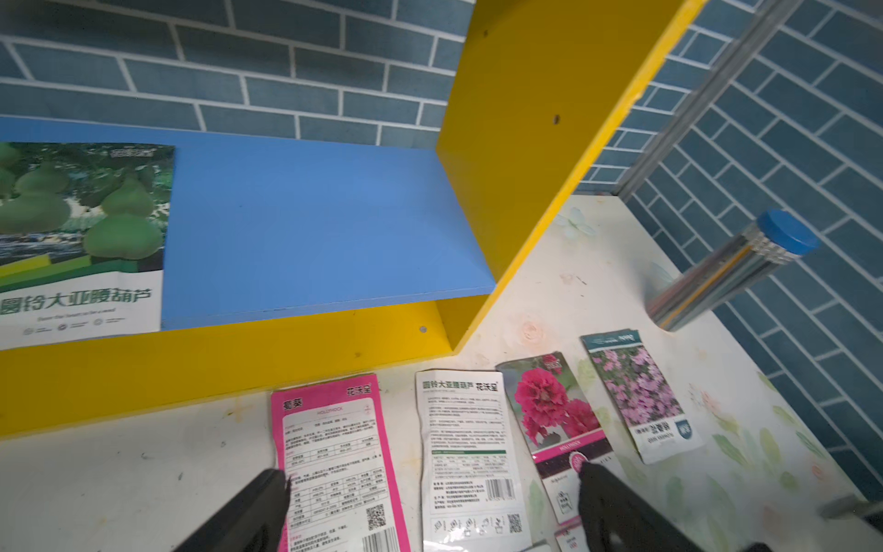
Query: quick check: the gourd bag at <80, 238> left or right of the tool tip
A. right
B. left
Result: B.
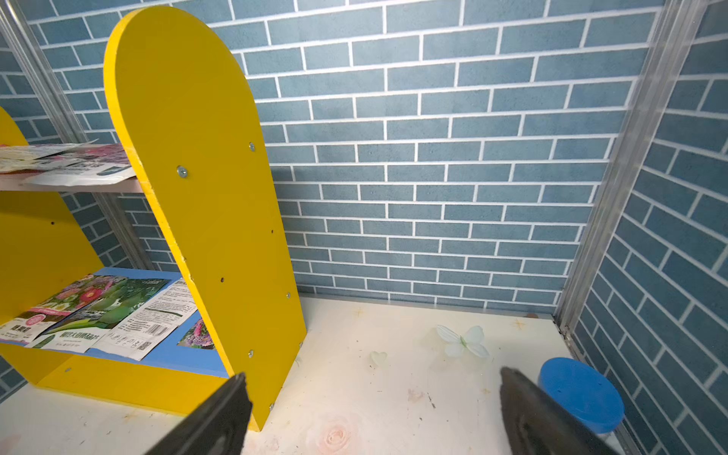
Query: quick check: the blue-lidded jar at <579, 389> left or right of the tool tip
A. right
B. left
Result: A.
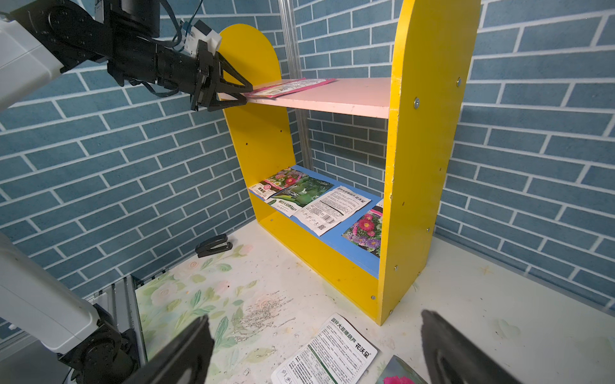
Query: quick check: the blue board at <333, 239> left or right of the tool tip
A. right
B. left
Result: A.
